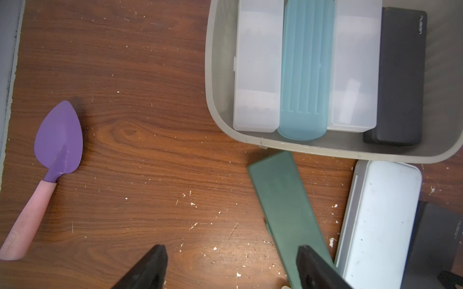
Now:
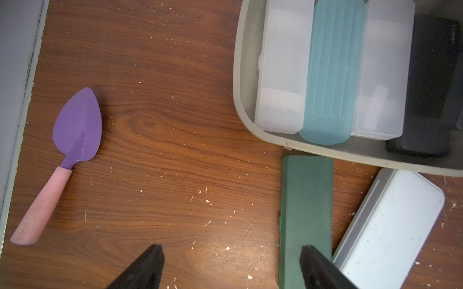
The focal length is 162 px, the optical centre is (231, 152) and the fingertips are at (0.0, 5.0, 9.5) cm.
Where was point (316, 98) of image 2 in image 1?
[292, 95]
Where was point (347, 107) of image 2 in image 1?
[322, 102]
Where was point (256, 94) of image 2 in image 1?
[233, 96]
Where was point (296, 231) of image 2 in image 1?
[280, 227]
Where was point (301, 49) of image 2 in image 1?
[274, 49]
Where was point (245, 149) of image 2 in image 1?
[226, 150]
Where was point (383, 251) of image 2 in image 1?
[377, 244]
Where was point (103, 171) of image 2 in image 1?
[87, 181]
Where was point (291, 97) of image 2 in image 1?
[266, 96]
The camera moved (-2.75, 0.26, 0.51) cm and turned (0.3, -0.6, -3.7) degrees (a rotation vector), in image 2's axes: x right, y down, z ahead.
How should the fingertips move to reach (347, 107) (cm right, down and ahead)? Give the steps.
In image 1: (322, 102)
Lens distortion: small
Corrected for the turn = (322, 102) rotated by (-0.3, 0.6, 3.7) degrees = (327, 109)
Parallax in x = 327 - 347 = -20 px
Pixels from centre = 327 - 231 = 96 px
Depth = (focal length * move right - pixels from centre * move ahead) / parallax = (162 * (-2.75) - 96 * 0.51) / (-20) = (-445.5 - 48.96) / (-20) = -494.46 / (-20) = 24.7 cm
Right of the camera: about 17.7 cm
Down from the camera: about -6.5 cm
Offset = (right, down, depth) - fingertips = (17.7, -6.5, 24.7) - (0.0, 5.0, 9.5) = (17.7, -11.5, 15.2) cm
Between the fingers? no
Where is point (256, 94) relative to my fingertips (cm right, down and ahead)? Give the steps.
In image 1: (233, 96)
Lens distortion: small
Corrected for the turn = (233, 96) rotated by (-0.3, 0.6, 3.7) degrees = (238, 97)
Parallax in x = 238 - 256 = -18 px
Pixels from centre = 238 - 231 = 7 px
Depth = (focal length * move right - pixels from centre * move ahead) / parallax = (162 * (-2.75) - 7 * 0.51) / (-18) = (-445.5 - 3.57) / (-18) = -449.07 / (-18) = 24.9 cm
Right of the camera: about 3.8 cm
Down from the camera: about -8.3 cm
Offset = (right, down, depth) - fingertips = (3.8, -8.3, 24.9) - (0.0, 5.0, 9.5) = (3.8, -13.3, 15.4) cm
Between the fingers? no
